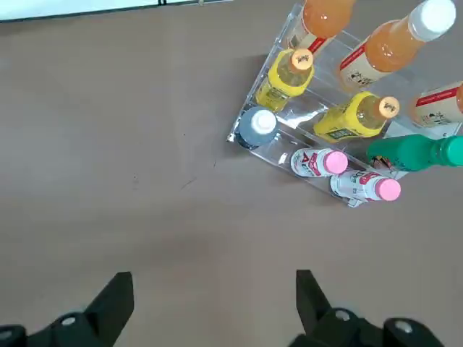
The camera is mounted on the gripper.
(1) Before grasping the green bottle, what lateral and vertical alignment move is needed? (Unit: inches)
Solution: 12.0 to the right; 2.2 up
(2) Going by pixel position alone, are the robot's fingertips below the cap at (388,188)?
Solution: Yes
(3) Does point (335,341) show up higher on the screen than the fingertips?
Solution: No
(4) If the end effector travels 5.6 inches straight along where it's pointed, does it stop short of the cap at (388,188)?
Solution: Yes
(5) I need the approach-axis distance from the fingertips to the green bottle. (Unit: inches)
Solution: 12.5
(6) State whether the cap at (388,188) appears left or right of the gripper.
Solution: right
